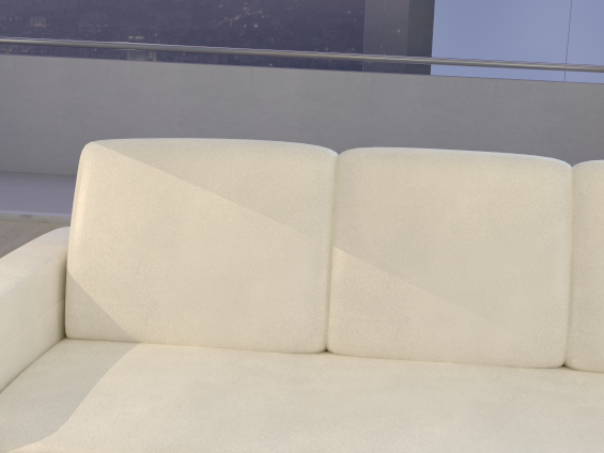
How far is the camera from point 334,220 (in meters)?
2.31

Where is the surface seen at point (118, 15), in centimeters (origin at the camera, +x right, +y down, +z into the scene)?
(-182, -209, 953)

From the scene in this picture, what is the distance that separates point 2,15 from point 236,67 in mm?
3975

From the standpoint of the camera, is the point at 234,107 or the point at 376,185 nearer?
the point at 376,185

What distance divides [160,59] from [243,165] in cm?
783

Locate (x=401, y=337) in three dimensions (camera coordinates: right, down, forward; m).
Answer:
(0.24, 0.26, 2.23)

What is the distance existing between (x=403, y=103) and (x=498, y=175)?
99.0 inches

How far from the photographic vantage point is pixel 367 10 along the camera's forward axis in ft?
15.2

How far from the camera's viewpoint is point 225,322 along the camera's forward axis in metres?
2.27

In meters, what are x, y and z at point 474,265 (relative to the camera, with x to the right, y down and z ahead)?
(0.40, 0.09, 2.21)

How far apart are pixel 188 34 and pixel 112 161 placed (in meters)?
7.87

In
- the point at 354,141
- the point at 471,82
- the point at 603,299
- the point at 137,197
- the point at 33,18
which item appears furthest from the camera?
the point at 33,18

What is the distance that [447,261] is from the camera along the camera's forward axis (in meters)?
2.22

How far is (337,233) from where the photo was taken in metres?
2.29

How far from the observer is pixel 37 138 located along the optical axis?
6139 mm

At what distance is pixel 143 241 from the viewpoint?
7.55 feet

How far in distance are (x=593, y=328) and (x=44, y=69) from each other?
182 inches

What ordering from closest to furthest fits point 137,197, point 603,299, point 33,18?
point 603,299
point 137,197
point 33,18

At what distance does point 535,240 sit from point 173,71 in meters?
4.08

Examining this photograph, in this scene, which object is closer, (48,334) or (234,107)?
(48,334)

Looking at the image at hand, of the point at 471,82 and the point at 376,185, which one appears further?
the point at 471,82

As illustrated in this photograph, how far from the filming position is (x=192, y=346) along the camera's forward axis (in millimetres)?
2295

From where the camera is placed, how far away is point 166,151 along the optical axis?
7.69ft
